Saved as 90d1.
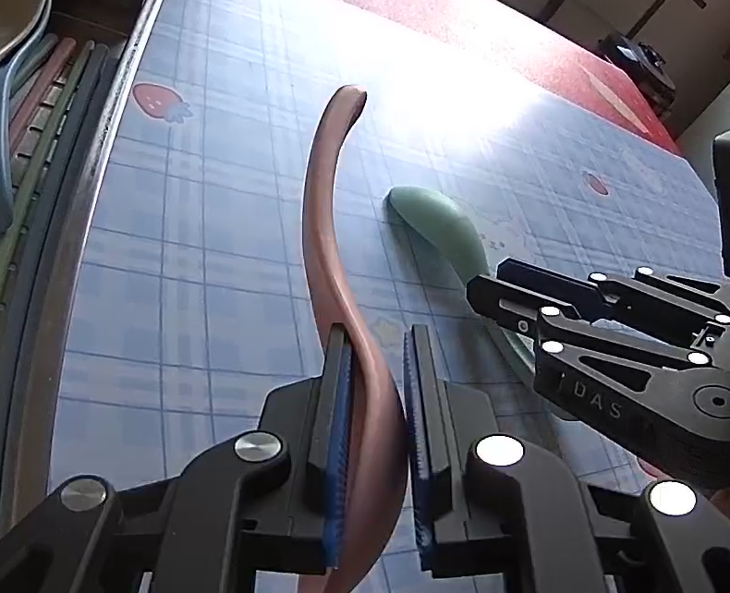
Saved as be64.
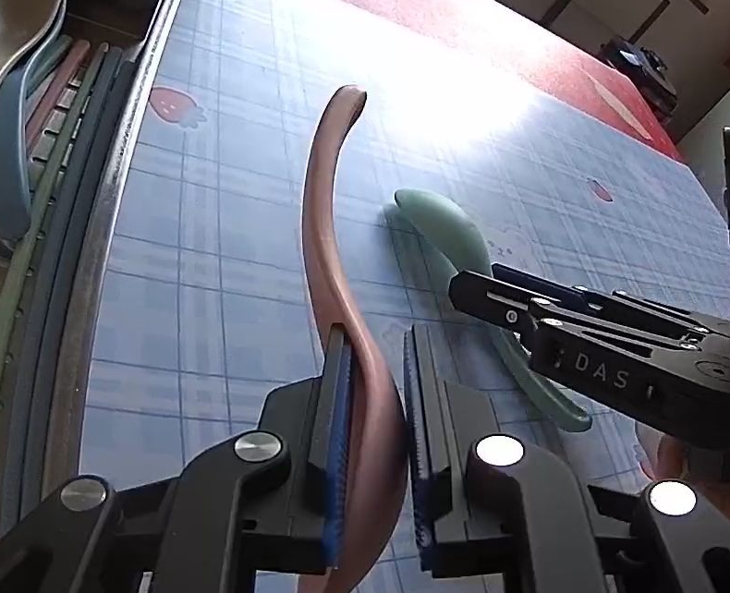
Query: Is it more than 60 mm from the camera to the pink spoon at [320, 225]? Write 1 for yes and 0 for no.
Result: 1
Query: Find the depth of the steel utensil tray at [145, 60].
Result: 186 mm.
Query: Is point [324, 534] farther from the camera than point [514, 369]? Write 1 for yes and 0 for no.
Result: 0
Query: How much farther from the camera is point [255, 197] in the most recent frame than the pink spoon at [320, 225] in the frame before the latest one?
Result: 99 mm.
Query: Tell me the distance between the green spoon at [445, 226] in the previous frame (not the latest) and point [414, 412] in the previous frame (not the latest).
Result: 177 mm.
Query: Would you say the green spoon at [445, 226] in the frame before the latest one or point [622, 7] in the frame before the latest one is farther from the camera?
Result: Point [622, 7] in the frame before the latest one.
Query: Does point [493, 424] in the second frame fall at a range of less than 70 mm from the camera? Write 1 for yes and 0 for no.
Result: 0
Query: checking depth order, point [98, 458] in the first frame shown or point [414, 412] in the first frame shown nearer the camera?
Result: Point [414, 412] in the first frame shown.
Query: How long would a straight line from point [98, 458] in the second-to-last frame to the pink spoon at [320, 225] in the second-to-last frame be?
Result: 93 mm.
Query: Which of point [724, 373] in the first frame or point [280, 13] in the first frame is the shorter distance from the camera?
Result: Point [724, 373] in the first frame.
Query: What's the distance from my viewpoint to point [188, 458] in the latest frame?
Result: 162 mm.
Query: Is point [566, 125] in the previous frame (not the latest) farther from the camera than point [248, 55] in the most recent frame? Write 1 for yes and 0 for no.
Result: 1
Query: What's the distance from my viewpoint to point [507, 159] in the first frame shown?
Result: 379 mm.
